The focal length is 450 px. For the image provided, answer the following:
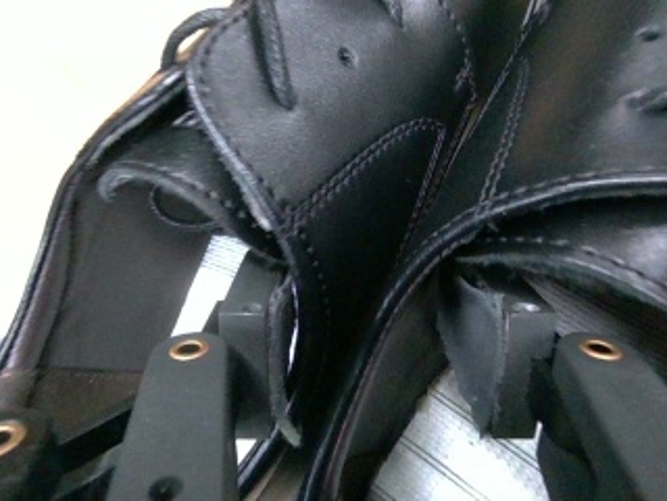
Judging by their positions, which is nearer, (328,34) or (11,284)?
(328,34)

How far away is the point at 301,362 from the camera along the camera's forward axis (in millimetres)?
88

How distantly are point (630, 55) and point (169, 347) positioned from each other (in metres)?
0.09

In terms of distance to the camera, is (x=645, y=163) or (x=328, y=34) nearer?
(x=645, y=163)

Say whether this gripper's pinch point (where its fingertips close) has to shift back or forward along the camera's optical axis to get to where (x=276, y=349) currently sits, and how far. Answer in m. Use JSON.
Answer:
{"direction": "back", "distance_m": 0.036}

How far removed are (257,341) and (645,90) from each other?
7.4 cm

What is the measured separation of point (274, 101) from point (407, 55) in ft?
0.13

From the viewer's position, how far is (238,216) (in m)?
0.08

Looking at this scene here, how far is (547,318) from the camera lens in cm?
7.1

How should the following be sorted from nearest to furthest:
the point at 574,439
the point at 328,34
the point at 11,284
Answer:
the point at 574,439, the point at 328,34, the point at 11,284

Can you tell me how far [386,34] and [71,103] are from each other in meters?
0.21

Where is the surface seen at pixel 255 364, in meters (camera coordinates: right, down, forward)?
(-0.013, 0.019, 0.075)

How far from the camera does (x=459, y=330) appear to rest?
0.288 feet

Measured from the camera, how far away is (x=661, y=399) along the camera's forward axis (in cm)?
5.9

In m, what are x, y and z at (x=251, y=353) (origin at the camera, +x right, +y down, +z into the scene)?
(-0.013, 0.017, 0.074)

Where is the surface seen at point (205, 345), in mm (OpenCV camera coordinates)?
(-20, 15, 70)

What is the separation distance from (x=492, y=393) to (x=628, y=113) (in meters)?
0.05

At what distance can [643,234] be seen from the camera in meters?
0.07

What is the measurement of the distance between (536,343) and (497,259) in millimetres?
15

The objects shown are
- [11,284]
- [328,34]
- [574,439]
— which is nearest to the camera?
[574,439]

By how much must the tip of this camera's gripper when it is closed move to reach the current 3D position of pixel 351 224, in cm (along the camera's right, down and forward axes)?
(-0.4, -1.2, -2.2)

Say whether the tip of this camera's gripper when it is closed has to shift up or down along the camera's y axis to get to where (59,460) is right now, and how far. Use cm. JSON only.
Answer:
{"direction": "down", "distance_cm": 2.1}

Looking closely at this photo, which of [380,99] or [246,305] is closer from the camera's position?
[246,305]

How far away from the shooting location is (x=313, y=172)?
0.08 metres

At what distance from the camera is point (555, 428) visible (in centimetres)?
6.9

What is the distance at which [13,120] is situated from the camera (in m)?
0.25

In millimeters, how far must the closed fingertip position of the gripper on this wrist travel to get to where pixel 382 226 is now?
18
